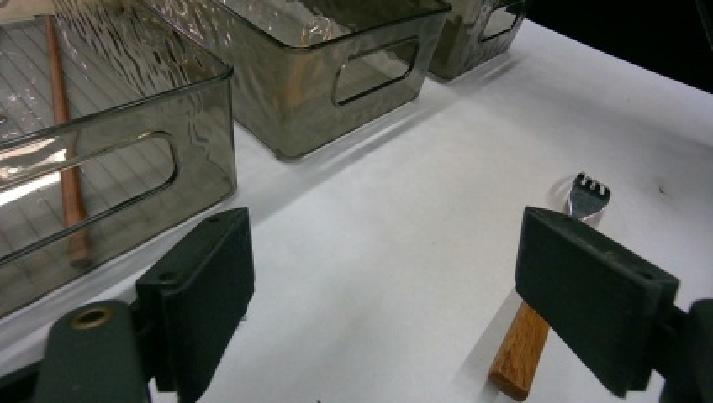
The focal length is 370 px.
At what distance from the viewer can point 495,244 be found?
0.219 meters

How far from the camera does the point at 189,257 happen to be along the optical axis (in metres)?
0.071

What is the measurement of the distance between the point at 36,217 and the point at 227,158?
94 mm

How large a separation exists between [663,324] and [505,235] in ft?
0.553

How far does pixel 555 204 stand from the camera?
255mm

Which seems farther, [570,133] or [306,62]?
[570,133]

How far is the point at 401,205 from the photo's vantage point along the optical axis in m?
0.227

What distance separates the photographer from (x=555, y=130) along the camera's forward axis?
0.324 meters

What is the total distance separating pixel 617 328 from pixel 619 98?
1.404 feet

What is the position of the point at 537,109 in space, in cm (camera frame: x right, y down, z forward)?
(17.1, -8.7, 34.4)

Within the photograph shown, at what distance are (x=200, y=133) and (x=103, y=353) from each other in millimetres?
126

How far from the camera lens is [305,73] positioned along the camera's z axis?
19.0 centimetres

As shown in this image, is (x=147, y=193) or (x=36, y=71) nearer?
(x=147, y=193)

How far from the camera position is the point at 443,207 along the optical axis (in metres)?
0.233

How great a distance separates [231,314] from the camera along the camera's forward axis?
3.23 inches

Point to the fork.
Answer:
(520, 355)

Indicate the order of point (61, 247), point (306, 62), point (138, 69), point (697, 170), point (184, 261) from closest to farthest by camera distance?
point (184, 261)
point (61, 247)
point (306, 62)
point (138, 69)
point (697, 170)

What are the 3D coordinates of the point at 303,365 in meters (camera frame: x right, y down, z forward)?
(-0.022, 0.069, 0.154)
